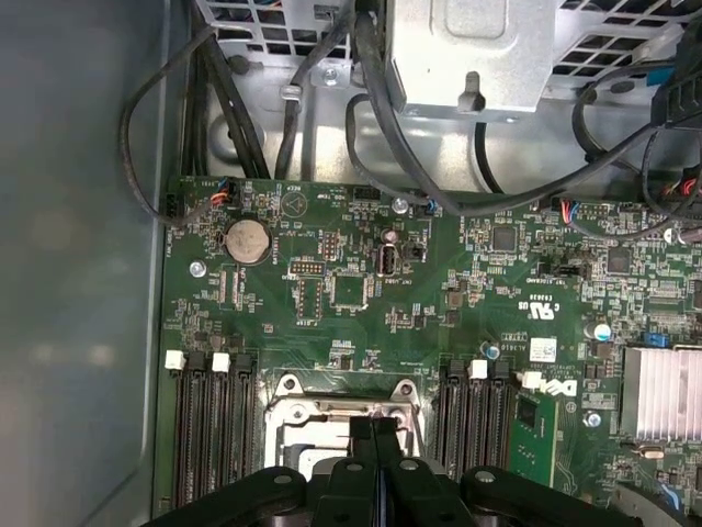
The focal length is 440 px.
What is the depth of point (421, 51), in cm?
12.7
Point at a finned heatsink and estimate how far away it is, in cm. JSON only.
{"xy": [660, 389], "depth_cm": 20.2}
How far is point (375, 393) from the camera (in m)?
0.209
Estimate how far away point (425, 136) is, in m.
0.223
